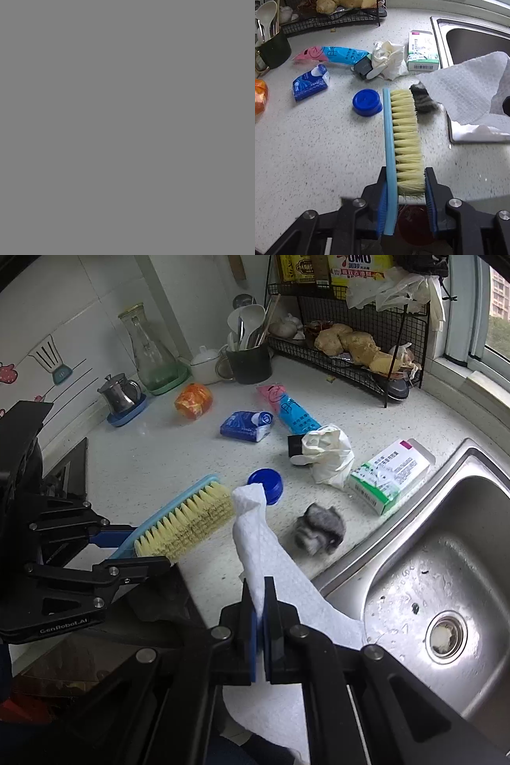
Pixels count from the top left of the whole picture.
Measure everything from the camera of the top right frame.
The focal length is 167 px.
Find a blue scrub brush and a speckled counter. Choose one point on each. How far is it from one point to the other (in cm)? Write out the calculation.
Blue scrub brush: at (403, 136), depth ≈ 11.0 cm
Speckled counter: at (295, 157), depth ≈ 21.4 cm
Offset across the image ≈ 17.4 cm
Depth offset = 21.4 − 11.0 = 10.4 cm
Straight-line distance = √(offset across the image² + depth offset²) = √(17.4² + 10.4²) = 20.3 cm
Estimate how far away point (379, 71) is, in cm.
26.3
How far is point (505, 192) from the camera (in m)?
0.20
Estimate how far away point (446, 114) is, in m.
0.26
